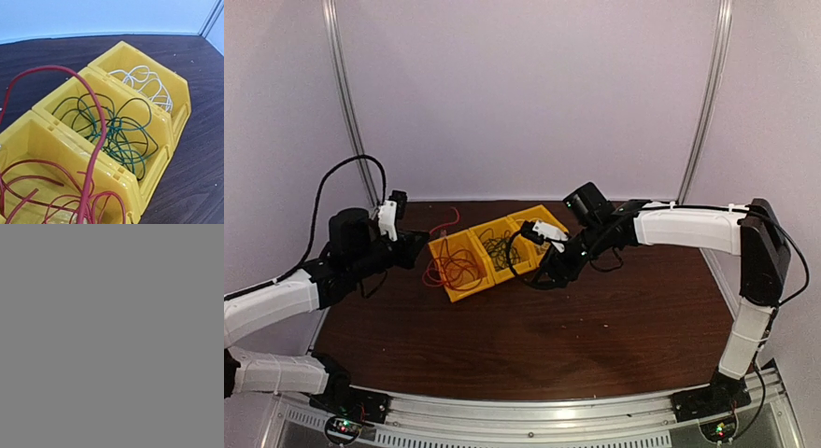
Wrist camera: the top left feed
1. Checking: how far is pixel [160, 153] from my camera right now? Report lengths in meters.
0.327 m
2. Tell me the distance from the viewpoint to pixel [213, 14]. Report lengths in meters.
0.802 m
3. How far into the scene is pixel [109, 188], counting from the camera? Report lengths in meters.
0.245 m
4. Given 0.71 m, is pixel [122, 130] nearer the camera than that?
yes
